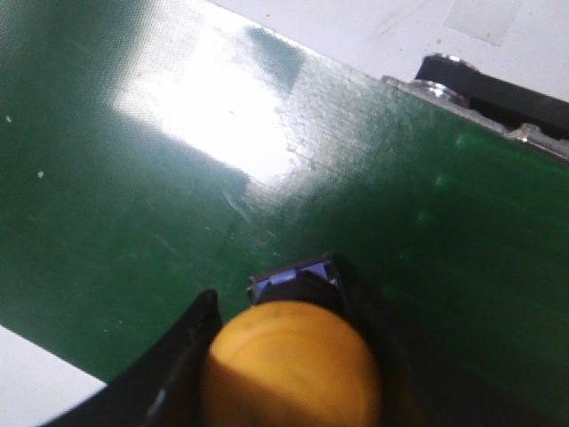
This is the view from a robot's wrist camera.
Operator: depth from camera for the point at 547,109
In mm, please. Digits only.
Robot: 166
Operator: What's the distance from my viewpoint to the point at 415,60, in mm? Digits only.
Robot: 224
Operator: I need to know if the point at 147,408 is closer than 30 mm to the camera.
Robot: Nope
Operator: What's the z-distance of the point at 436,122 from the camera, in mm? Digits only.
Robot: 157
Operator: For this image, is the point at 490,253 less than 300 mm away from the camera?
Robot: Yep
Operator: Measure how far the point at 436,122 and the point at 547,109 are from each other. In mm, please. Digits only.
Robot: 46
Operator: the depth at the point at 116,304, in mm? Digits only.
Robot: 170
